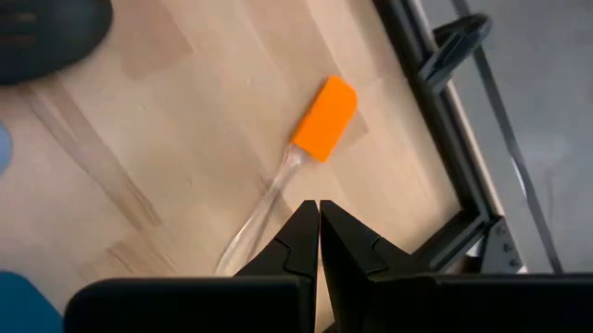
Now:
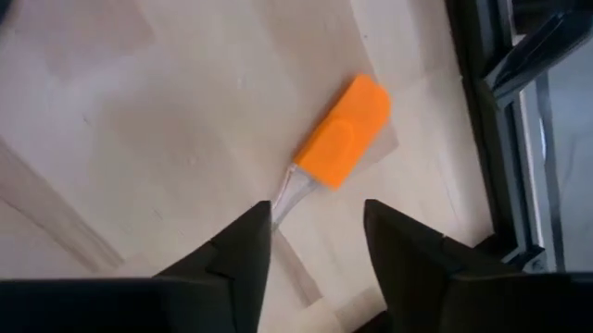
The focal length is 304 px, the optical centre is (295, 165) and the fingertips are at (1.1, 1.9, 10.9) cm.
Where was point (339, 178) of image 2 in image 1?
[326, 151]
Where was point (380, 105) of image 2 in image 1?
[349, 98]
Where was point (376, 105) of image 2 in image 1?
[346, 97]
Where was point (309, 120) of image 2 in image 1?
[299, 110]
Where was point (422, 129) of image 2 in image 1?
[384, 117]
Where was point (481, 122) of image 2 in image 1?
[426, 109]
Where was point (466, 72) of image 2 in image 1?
[409, 74]
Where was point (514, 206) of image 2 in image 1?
[470, 182]
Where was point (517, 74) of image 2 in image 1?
[441, 68]
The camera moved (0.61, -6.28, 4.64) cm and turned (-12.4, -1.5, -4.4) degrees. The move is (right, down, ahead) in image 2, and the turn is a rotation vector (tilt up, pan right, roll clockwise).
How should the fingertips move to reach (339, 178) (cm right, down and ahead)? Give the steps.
Match in image 1: (326, 151)
Lens distortion: small
With the camera's turn undone = (326, 151) rotated by (12.4, 1.5, 4.4) degrees = (339, 86)
Shift in y = 86 - 178 = -92 px
Pixels from centre = 86 - 165 = -79 px
Depth = (focal length × move down - pixels from centre × move ahead) / shift = (304 × (-6.28) - (-79) × 4.64) / (-92) = (-1909.12 - (-366.56)) / (-92) = -1542.56 / (-92) = 16.8 cm
Right of the camera = (x - centre x) × depth / focal length = (339 - 295) × 16.8 / 304 = 2.4 cm
Down from the camera = (y - centre y) × depth / focal length = (178 - 165) × 16.8 / 304 = 0.7 cm
From the fingertips = (right, down, depth) - fingertips = (2.4, 0.7, 16.8) - (1.1, 1.9, 10.9) = (1.3, -1.2, 5.9) cm
Between the fingers? no
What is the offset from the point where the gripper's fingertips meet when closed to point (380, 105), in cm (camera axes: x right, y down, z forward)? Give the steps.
Match in image 1: (349, 98)
Lens distortion: small
With the camera's turn undone = (349, 98) rotated by (12.4, 1.5, 4.4) degrees = (370, 29)
Shift in y = 29 - 105 = -76 px
Pixels from centre = 29 - 165 = -136 px
Depth = (focal length × move down - pixels from centre × move ahead) / shift = (304 × (-6.28) - (-136) × 4.64) / (-76) = (-1909.12 - (-631.04)) / (-76) = -1278.08 / (-76) = 16.8 cm
Right of the camera = (x - centre x) × depth / focal length = (380 - 295) × 16.8 / 304 = 4.7 cm
Down from the camera = (y - centre y) × depth / focal length = (105 - 165) × 16.8 / 304 = -3.3 cm
From the fingertips = (right, down, depth) - fingertips = (4.7, -3.3, 16.8) - (1.1, 1.9, 10.9) = (3.6, -5.2, 5.9) cm
Between the fingers? no
